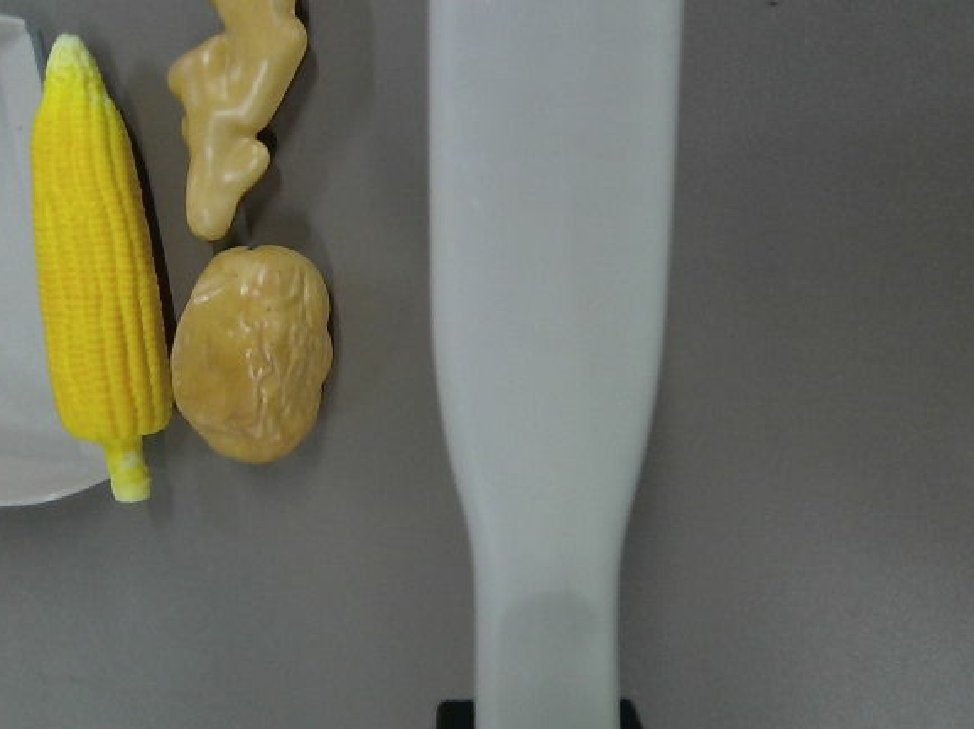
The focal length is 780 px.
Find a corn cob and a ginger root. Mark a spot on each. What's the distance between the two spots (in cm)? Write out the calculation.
Corn cob: pixel (102, 314), depth ≈ 34.1 cm
Ginger root: pixel (228, 83), depth ≈ 32.4 cm
Gap in the image plane ≈ 11.3 cm
Depth gap = 34.1 - 32.4 = 1.7 cm
Distance = sqrt(gap in the image plane^2 + depth gap^2) = sqrt(11.3^2 + 1.7^2) = 11.4 cm
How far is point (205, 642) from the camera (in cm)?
39.6
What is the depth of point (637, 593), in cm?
31.2
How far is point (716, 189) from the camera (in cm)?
28.3
